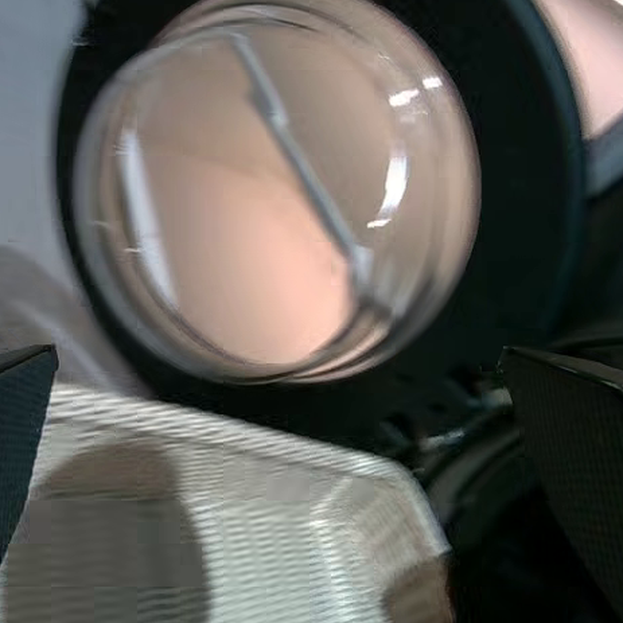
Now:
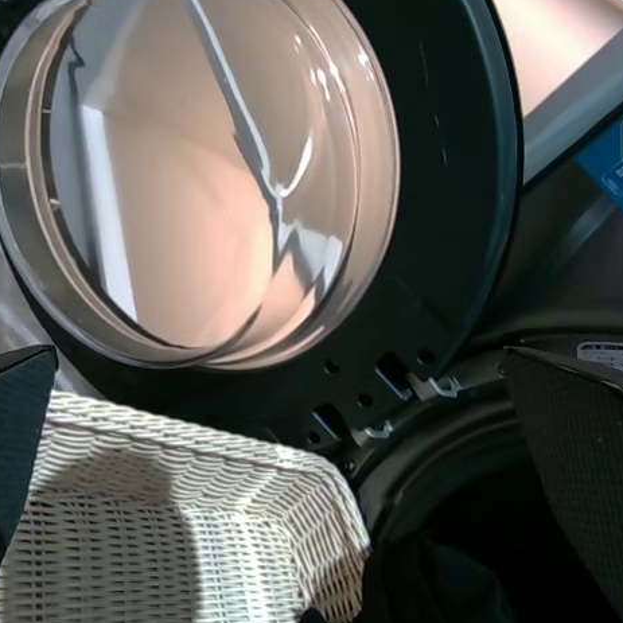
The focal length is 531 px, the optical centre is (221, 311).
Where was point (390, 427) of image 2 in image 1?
[461, 433]
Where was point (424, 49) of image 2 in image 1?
[502, 89]
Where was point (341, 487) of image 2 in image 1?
[413, 492]
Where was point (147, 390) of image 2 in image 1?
[215, 404]
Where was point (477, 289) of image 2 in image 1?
[548, 305]
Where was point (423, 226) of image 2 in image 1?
[497, 248]
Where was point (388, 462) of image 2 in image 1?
[455, 466]
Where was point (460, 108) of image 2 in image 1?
[536, 142]
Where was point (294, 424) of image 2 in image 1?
[364, 433]
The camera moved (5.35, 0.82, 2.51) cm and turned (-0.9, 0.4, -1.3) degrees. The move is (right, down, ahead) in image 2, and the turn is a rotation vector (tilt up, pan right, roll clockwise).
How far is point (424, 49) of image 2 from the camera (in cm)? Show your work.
Match in image 1: (502, 89)
Lens distortion: small
With the camera's turn undone = (502, 89) rotated by (0.9, -0.4, 1.3) degrees = (504, 86)
Shift in x = 504 - 424 = 80 px
Pixels from centre = 504 - 221 = 283 px
Depth = (focal length * move right - pixels from centre * move ahead) / shift = (531 * 5.35 - 283 * 2.51) / 80 = (2840.85 - 710.33) / 80 = 2130.52 / 80 = 26.6 cm
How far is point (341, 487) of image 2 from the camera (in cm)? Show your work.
Match in image 1: (413, 492)
Lens distortion: small
With the camera's turn undone = (413, 492) rotated by (0.9, -0.4, 1.3) degrees = (404, 487)
Shift in x = 404 - 341 = 63 px
Pixels from centre = 404 - 221 = 183 px
Depth = (focal length * move right - pixels from centre * move ahead) / shift = (531 * 5.35 - 183 * 2.51) / 63 = (2840.85 - 459.33) / 63 = 2381.52 / 63 = 37.8 cm
